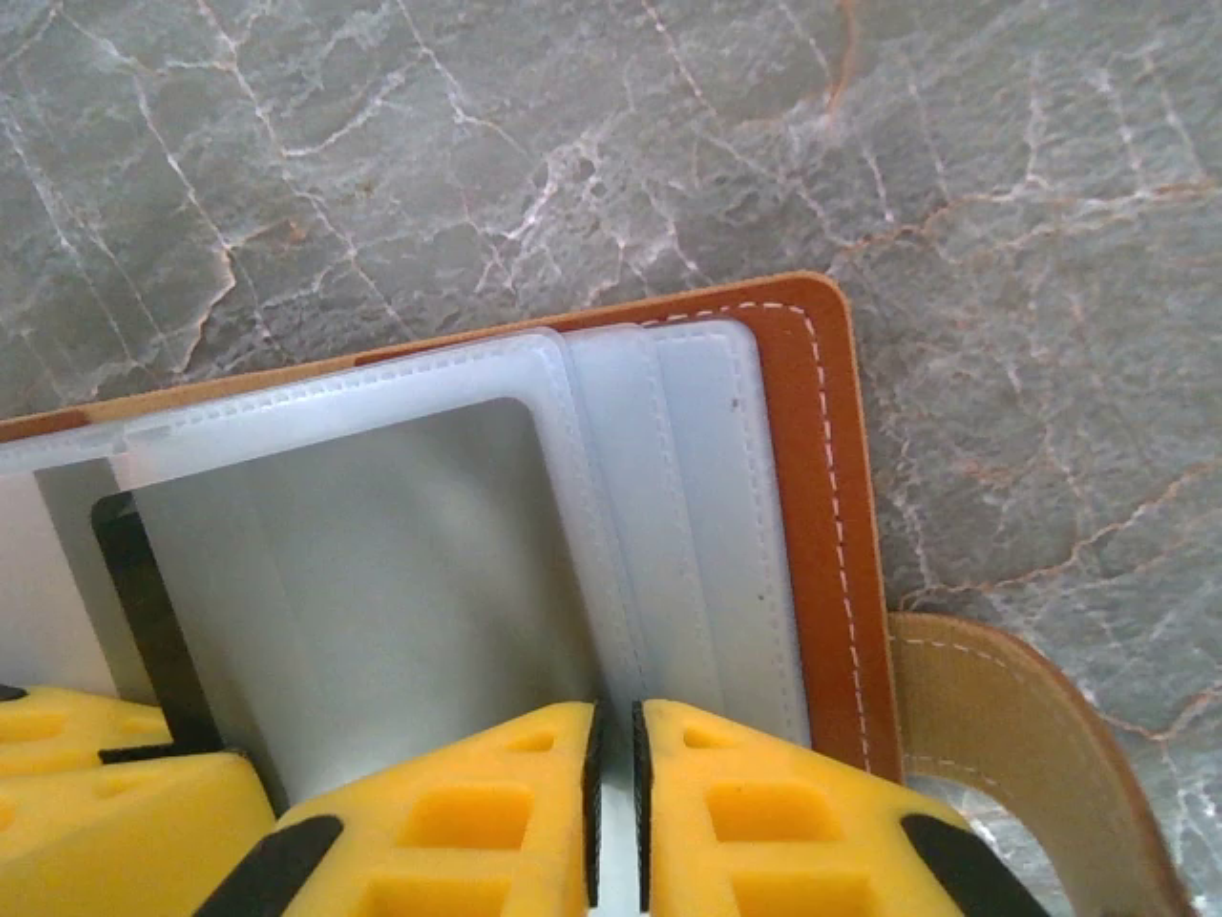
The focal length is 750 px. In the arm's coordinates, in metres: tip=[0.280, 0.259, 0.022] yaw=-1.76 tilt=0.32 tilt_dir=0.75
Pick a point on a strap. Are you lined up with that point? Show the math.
Strap: pixel (991, 726)
Going straight down, the gripper lands at: (621, 733)
Gap right in the image ≈ 0.044 m
Gap up in the image ≈ 0.004 m
Image right, in the arm's axes = (cos(yaw), sin(yaw)) = (cos(-1.76), sin(-1.76)) = (-0.188, -0.982)
Image up, in the arm's axes = (-sin(yaw), cos(yaw)) = (0.982, -0.188)
Move = gap right * image right + gap up * image up = 0.044 * (-0.188, -0.982) + 0.004 * (0.982, -0.188) = (-0.004, -0.044) m
Target = tip + move = (0.280, 0.259) + (-0.004, -0.044) = (0.276, 0.215) m
Length of the move = sqrt((-0.004)^2 + (-0.044)^2) = 0.044 m
Lined up (within 0.02 m)? 0.044 >= 0.02, so no
